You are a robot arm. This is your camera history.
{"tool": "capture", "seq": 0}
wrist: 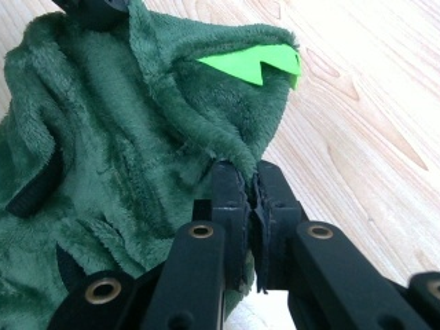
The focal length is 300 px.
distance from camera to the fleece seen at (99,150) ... 0.126 meters
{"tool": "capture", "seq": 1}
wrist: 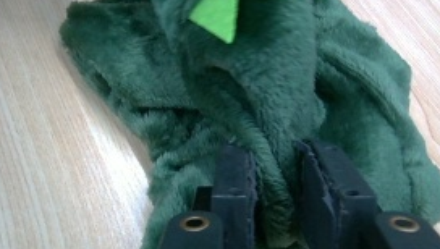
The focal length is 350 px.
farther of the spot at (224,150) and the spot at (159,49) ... the spot at (159,49)
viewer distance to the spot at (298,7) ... 0.093 meters
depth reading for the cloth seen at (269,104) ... 0.093 meters
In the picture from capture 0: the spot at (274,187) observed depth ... 0.086 meters
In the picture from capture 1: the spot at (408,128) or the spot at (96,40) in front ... the spot at (408,128)
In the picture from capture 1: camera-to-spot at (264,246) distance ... 0.095 meters
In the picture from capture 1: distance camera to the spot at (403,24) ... 0.237 meters
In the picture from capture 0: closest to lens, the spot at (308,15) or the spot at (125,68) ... the spot at (125,68)
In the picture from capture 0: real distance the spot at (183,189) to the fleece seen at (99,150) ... 0.039 meters
